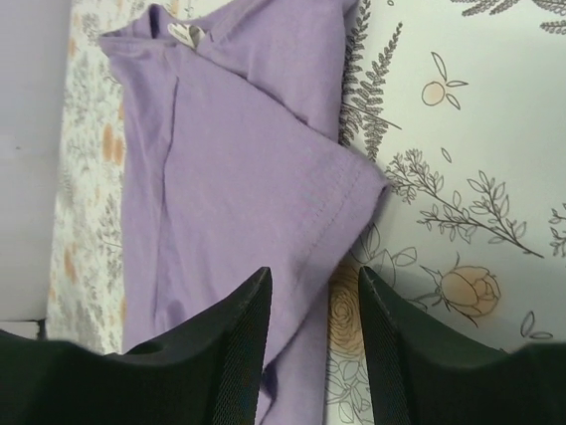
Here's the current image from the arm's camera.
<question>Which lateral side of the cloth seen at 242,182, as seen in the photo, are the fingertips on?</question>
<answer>Right</answer>
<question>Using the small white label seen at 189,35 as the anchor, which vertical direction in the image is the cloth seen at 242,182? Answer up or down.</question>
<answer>Down</answer>
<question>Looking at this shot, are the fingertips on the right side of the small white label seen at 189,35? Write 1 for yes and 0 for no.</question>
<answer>1</answer>
